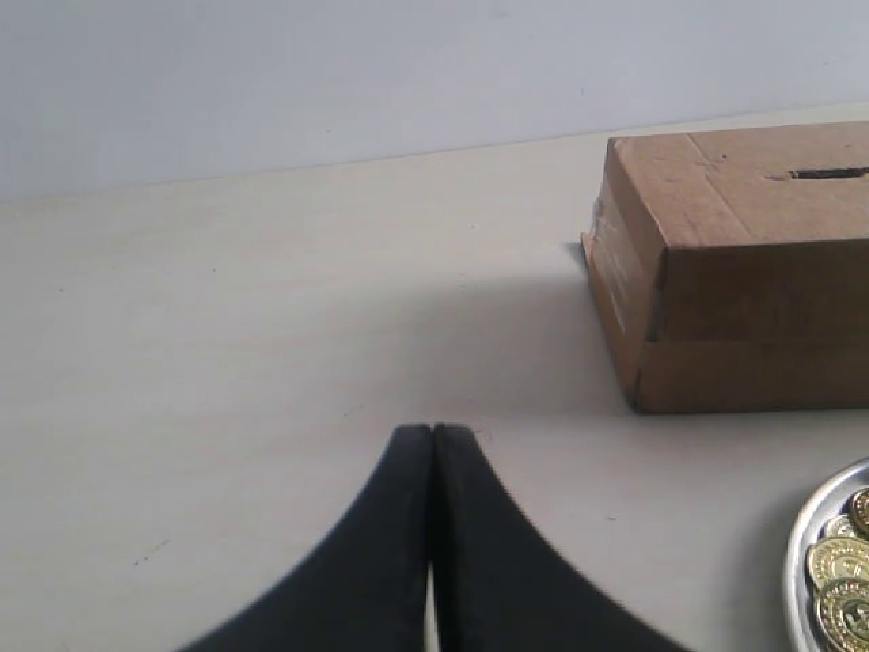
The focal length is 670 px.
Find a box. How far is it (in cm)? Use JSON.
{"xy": [754, 306], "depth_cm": 31.5}
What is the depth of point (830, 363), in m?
0.334
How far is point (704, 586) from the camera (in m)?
0.283
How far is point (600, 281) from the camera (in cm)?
42.9
